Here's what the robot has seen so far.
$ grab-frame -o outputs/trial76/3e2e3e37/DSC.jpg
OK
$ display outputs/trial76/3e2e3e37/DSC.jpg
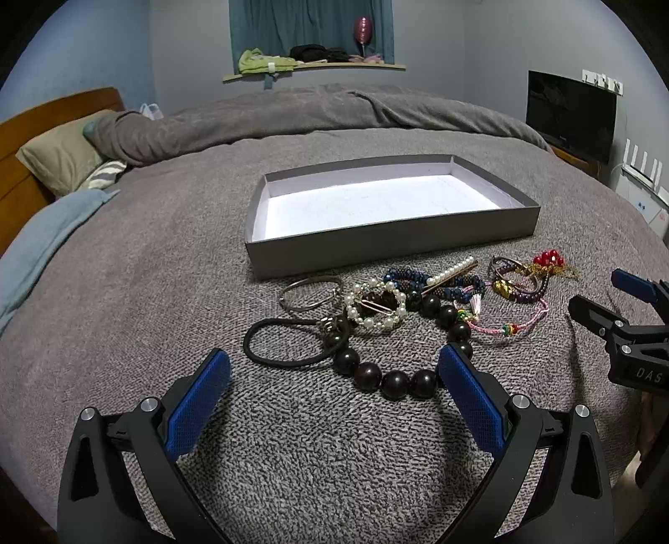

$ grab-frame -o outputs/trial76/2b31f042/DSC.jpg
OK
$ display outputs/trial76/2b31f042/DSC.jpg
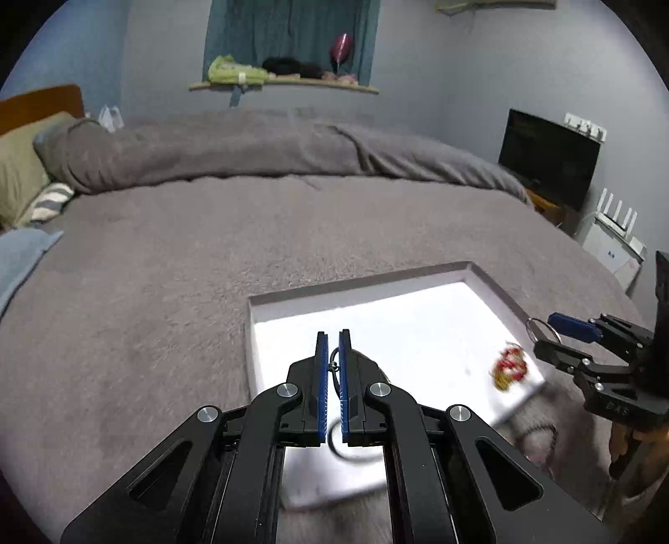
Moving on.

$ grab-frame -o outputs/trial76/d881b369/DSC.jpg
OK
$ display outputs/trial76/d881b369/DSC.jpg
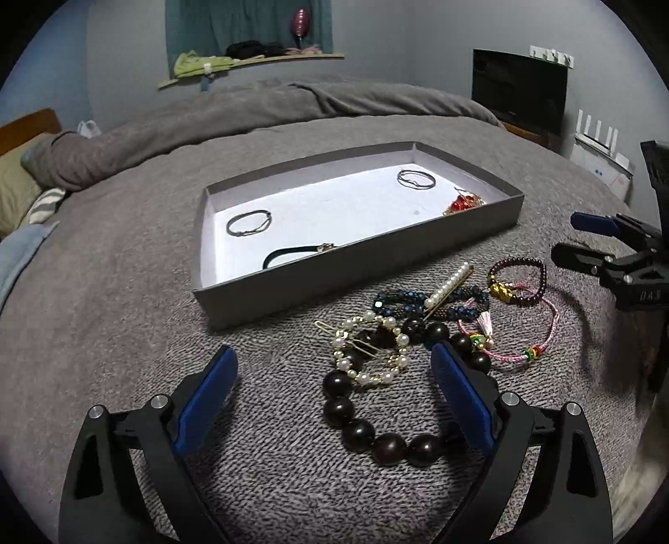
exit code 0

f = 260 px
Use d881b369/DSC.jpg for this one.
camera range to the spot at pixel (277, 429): 100mm
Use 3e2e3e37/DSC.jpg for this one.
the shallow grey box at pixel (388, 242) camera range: 195mm
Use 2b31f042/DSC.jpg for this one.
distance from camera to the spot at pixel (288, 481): 138mm
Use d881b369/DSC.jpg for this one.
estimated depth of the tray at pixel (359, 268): 159mm
